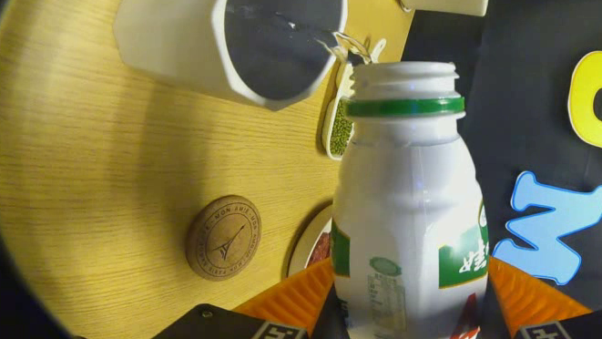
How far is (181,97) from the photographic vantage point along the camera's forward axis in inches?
7.32

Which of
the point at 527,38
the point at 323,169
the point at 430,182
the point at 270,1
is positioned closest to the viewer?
the point at 430,182

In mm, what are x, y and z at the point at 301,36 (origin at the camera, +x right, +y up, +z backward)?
(-4, 69, -128)

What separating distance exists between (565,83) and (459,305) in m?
0.773

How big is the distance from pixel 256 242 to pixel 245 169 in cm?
9.2

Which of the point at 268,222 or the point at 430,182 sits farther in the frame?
the point at 268,222

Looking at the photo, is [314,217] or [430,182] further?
[314,217]

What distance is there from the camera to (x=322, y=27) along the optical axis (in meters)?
0.124

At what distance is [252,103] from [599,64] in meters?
0.871

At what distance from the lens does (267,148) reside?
298 millimetres

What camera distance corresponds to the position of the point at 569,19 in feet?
1.453

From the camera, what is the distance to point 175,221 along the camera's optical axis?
208 millimetres

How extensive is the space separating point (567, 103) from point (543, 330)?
770 mm

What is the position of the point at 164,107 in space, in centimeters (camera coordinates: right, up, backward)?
(-9.2, 4.0, -17.6)

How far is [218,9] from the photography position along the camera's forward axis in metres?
0.073

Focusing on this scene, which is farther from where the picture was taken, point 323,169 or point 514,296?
point 323,169

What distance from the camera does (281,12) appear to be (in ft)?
0.416

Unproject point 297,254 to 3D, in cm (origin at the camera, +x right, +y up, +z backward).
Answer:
(-1.2, -12.9, -39.0)

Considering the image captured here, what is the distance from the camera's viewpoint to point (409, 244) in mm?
81

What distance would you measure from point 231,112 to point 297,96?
13.1cm

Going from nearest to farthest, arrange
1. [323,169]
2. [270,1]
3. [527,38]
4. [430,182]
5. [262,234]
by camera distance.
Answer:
[430,182]
[270,1]
[262,234]
[323,169]
[527,38]

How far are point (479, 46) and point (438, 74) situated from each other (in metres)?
0.709

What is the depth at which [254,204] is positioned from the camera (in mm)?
302
